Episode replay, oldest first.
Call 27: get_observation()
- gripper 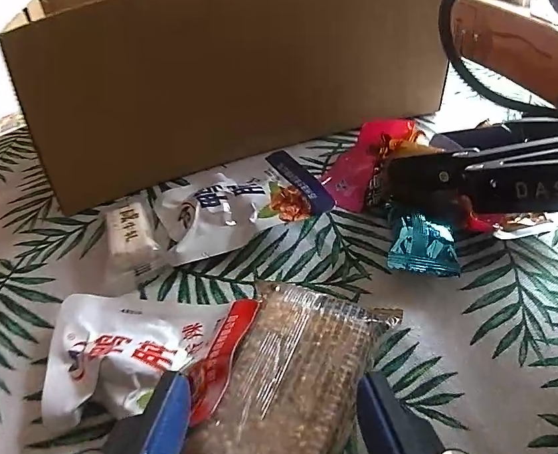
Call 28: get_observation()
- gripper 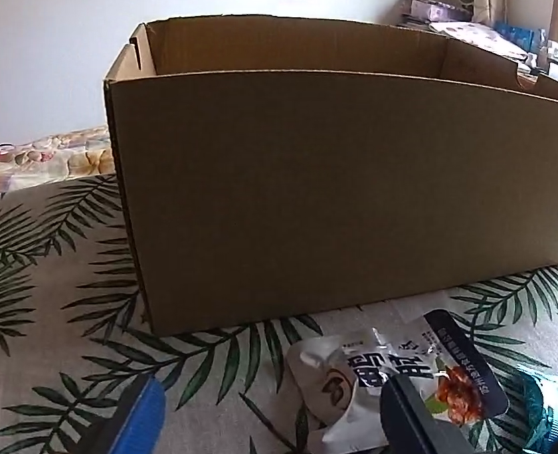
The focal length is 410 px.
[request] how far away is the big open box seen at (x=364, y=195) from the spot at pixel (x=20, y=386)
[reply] about 177 millimetres
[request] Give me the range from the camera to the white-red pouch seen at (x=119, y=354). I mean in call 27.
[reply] about 138 millimetres
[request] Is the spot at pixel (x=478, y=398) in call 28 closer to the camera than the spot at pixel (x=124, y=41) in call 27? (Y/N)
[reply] Y
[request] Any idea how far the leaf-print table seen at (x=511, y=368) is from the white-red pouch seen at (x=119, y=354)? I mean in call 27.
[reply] about 160 millimetres
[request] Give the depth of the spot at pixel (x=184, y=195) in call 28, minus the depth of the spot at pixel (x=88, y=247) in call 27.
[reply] -63 millimetres
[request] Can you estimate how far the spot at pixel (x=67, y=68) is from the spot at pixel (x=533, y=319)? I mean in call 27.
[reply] about 258 millimetres
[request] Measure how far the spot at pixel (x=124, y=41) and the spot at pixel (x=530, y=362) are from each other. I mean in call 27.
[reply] about 243 millimetres
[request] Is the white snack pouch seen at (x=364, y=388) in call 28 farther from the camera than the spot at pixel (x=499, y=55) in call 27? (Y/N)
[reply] N
